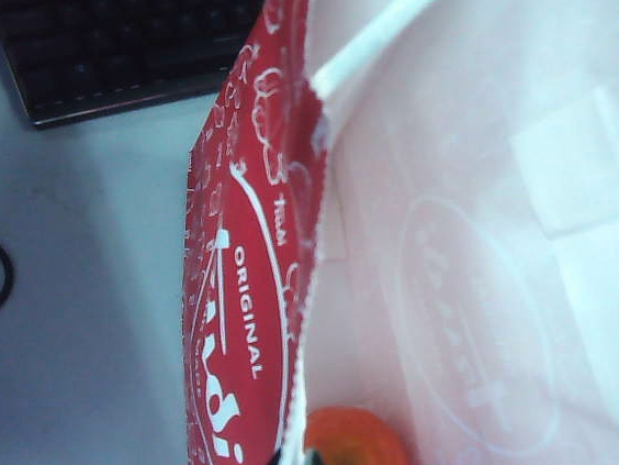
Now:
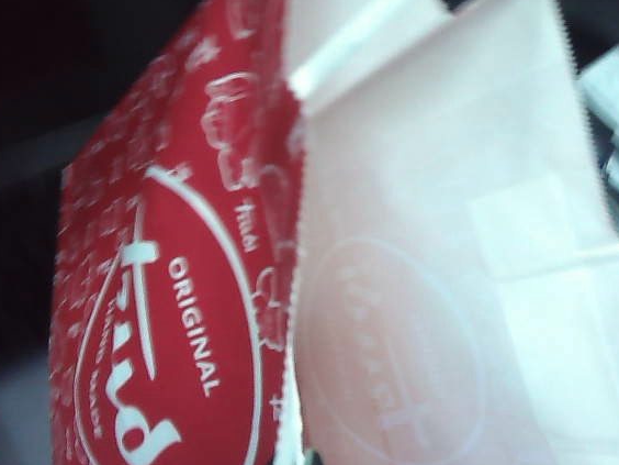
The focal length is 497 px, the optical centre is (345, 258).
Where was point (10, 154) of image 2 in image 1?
out of view
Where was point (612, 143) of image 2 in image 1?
out of view
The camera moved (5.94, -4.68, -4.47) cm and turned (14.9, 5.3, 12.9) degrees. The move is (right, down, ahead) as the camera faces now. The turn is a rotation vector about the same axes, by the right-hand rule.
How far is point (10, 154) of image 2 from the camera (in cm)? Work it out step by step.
In image 1: out of view, so can't triangulate
Estimated depth ~ 33.7 cm
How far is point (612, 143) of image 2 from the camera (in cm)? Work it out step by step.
In image 1: out of view, so can't triangulate
Estimated depth ~ 64.5 cm
